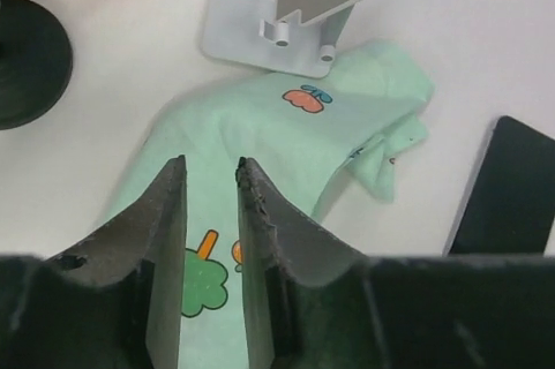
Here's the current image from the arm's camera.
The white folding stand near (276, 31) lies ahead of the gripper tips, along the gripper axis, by 20.3 cm.
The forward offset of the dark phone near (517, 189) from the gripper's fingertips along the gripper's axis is 12.5 cm.
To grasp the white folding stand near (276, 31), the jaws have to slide right.
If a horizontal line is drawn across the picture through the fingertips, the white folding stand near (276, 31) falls above it.
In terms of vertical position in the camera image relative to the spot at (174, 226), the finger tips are further up.
